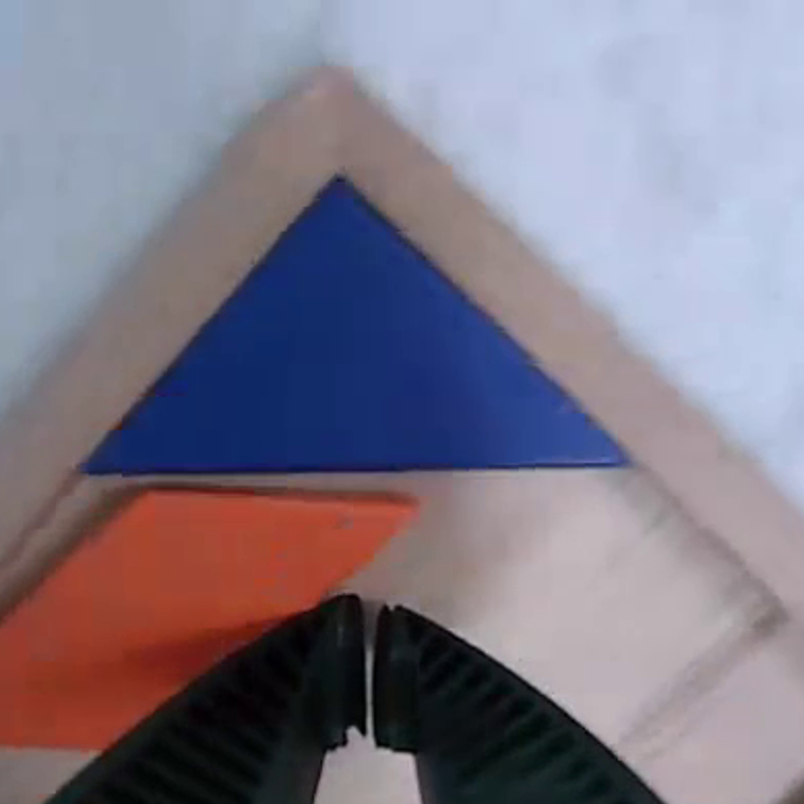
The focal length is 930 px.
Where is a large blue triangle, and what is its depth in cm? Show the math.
Pixel: (348, 360)
Opposite edges: (351, 186), (355, 469)
Size in the image = √((355 − 351)² + (469 − 186)²) = 283 px
Real size ≈ 3.5 cm
Distance from the camera = focal length × real size ÷ size in the image = 930 × 3.5 ÷ 283 = 11.5 cm
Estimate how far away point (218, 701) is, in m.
0.11
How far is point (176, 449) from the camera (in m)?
0.12
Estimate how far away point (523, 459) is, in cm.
12.0
